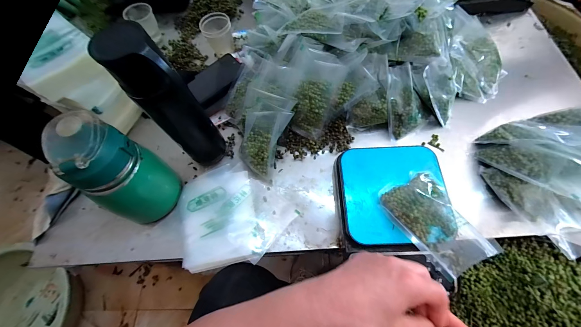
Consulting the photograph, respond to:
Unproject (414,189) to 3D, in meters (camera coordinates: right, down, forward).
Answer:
(0.167, 0.035, 0.336)

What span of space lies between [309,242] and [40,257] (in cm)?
44.6

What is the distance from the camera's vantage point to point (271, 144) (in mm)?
411

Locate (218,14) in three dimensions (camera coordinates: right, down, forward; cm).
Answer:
(-15.2, -31.6, 53.1)

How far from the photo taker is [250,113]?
40.0cm

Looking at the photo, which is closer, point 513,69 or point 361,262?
point 361,262

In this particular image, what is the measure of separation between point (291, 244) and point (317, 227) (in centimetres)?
4.9

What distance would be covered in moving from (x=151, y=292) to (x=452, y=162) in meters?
0.926

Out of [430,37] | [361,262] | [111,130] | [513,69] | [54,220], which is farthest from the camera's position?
[513,69]

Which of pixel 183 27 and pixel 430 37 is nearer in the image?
pixel 430 37

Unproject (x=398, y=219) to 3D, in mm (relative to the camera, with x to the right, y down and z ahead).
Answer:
(145, 75, 334)

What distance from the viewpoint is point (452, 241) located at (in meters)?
0.327

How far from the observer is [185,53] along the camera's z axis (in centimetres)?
58.4

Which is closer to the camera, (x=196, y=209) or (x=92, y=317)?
(x=196, y=209)

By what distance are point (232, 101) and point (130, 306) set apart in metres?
0.787

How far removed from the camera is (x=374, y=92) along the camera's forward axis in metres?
0.427

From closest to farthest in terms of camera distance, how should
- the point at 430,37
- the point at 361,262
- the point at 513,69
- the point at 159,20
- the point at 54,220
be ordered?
the point at 361,262, the point at 430,37, the point at 54,220, the point at 513,69, the point at 159,20

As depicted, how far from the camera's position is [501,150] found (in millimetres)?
393

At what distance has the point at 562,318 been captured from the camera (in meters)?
0.322

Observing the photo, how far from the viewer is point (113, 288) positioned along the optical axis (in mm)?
845

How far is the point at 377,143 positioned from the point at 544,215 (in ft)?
0.827

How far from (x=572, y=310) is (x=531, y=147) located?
0.218 m

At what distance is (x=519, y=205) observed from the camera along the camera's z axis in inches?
14.04
